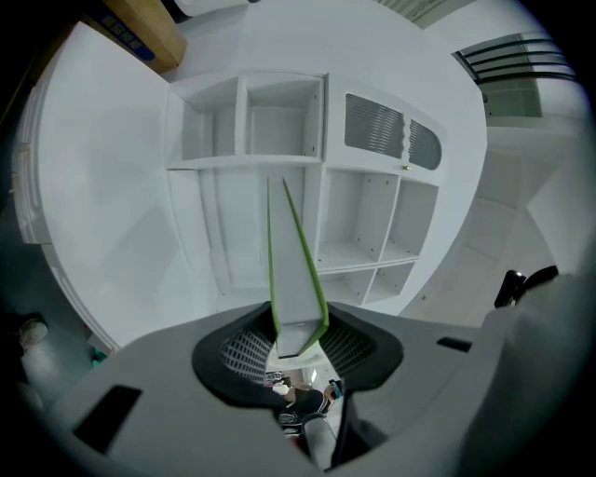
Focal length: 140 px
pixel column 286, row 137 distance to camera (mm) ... 542
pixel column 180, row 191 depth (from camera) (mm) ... 408
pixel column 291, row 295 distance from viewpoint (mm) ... 88
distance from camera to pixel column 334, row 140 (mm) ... 364
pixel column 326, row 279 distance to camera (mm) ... 890
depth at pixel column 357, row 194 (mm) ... 699
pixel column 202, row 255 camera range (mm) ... 590
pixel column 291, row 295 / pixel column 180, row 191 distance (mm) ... 567
